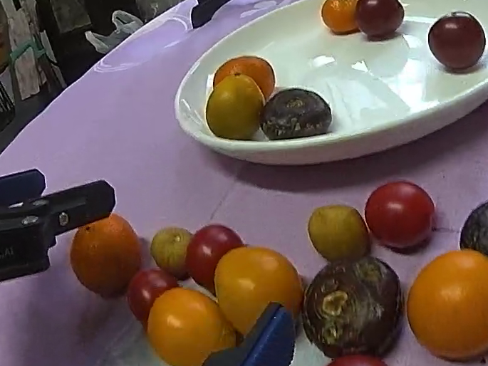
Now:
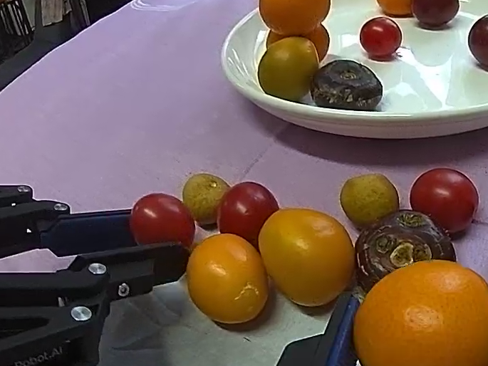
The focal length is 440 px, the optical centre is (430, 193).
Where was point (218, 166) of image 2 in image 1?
[186, 217]
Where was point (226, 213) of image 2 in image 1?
[193, 260]
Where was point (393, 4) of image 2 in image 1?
[339, 22]
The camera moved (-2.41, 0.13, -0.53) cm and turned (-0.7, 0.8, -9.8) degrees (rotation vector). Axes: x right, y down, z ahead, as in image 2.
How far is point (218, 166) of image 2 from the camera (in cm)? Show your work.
Match in image 1: (186, 217)
Lens distortion: too large to triangulate
Estimated depth ≈ 23.4 cm
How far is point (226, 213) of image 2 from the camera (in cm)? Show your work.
Match in image 1: (193, 260)
Lens distortion: too large to triangulate
Estimated depth ≈ 18.4 cm
